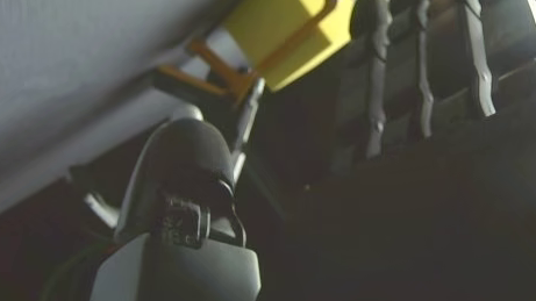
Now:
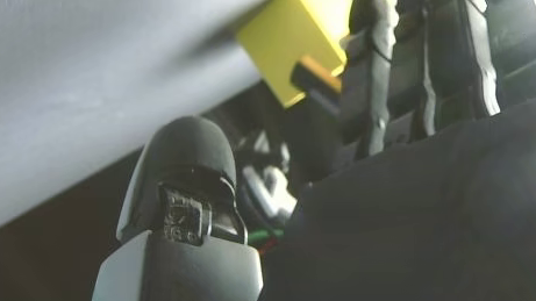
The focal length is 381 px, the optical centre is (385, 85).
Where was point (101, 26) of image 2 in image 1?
[64, 1]
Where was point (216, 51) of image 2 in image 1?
[199, 34]
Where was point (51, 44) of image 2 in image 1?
[10, 21]
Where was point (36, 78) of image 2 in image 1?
out of view
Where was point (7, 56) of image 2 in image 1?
out of view
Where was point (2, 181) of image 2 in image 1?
out of view
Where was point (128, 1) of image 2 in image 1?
out of view
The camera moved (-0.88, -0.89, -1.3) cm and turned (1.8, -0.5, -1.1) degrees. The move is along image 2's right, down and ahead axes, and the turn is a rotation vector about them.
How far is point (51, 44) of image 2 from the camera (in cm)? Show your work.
In image 1: (10, 21)
Lens distortion: too large to triangulate
Estimated depth ≈ 22.6 cm
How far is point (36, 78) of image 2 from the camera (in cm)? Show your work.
In image 1: out of view, so can't triangulate
Estimated depth ≈ 25.1 cm
